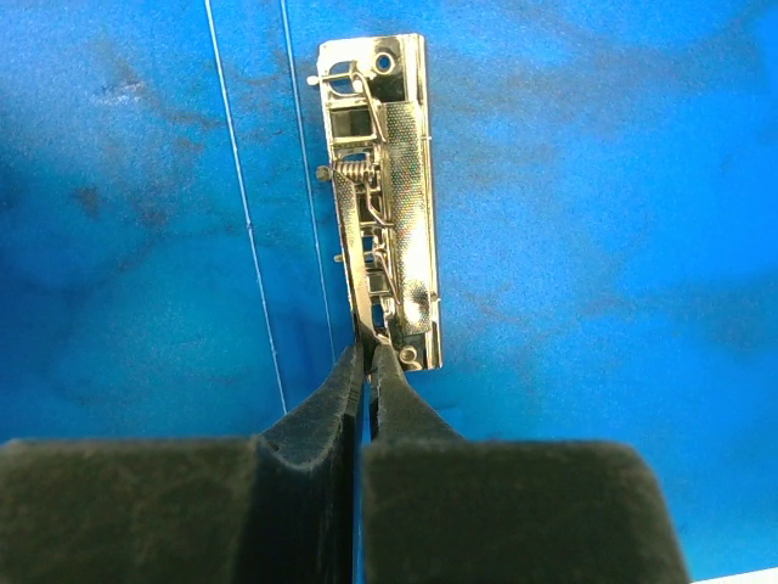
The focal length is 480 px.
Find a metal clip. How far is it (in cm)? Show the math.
Location: (371, 79)
Opposite edges: (335, 206), (431, 200)
Size in the image = √((431 − 335)² + (206 − 200)²) = 96 px
Actual size ≈ 2.7 cm
Distance = focal length × actual size / size in the image = 480 × 2.7 / 96 = 13.5 cm
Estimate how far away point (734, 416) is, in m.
0.191
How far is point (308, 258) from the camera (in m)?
0.142
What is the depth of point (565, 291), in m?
0.160
